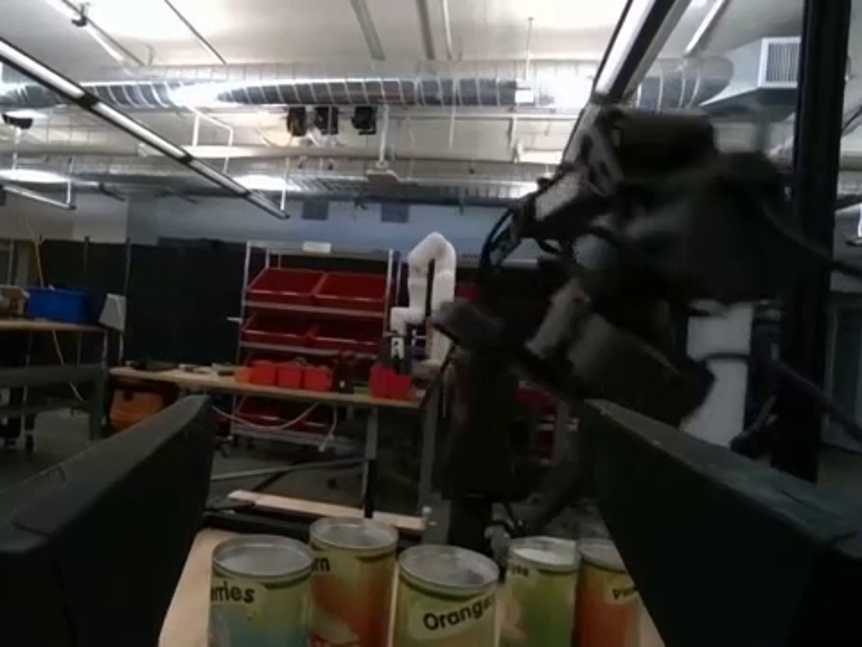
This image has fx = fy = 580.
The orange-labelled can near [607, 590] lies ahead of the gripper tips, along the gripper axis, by 9.8 in.
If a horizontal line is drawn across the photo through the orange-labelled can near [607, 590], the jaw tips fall above it.
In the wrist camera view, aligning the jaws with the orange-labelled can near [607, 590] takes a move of 7.0 in right and 11.0 in down.
